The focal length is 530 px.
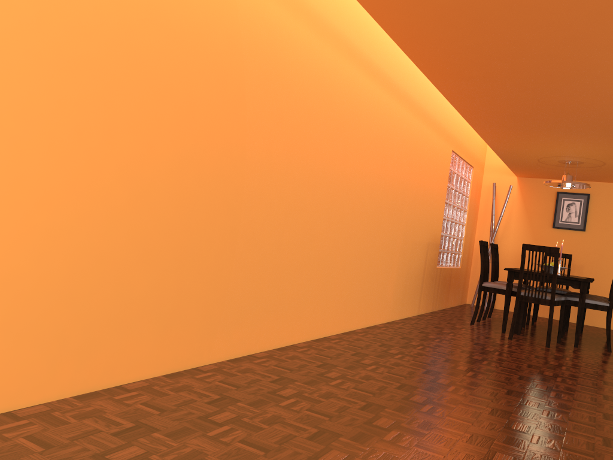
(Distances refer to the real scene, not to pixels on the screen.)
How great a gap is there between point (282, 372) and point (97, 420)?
0.98m

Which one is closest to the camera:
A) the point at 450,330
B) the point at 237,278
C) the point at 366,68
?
the point at 237,278

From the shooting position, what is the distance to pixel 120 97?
1.83 meters

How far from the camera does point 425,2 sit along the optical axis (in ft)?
7.55

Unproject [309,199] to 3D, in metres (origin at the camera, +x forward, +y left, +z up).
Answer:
(3.06, -0.02, 0.18)

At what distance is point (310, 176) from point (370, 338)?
1257 millimetres

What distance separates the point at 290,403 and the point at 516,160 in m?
4.53

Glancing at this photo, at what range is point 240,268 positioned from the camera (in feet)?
8.38

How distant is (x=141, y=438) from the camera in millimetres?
1542

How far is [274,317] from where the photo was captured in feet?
9.42

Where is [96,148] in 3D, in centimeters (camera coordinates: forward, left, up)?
(177, 70, 27)

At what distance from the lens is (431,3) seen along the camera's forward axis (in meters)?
2.31

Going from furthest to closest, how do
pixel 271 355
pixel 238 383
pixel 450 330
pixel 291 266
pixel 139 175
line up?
pixel 450 330 > pixel 291 266 > pixel 271 355 > pixel 238 383 > pixel 139 175

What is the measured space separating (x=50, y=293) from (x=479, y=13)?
206 centimetres

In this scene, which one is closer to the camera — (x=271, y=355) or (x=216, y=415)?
(x=216, y=415)

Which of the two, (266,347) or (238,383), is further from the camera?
(266,347)

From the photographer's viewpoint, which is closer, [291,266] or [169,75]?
[169,75]

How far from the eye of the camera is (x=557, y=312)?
6.48 metres

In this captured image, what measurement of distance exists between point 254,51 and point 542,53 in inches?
57.4

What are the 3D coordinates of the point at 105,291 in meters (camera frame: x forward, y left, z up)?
(1.87, 0.71, -0.22)

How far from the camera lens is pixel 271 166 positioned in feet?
8.81

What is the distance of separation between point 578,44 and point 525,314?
3.37 m

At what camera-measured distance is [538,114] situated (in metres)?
3.82
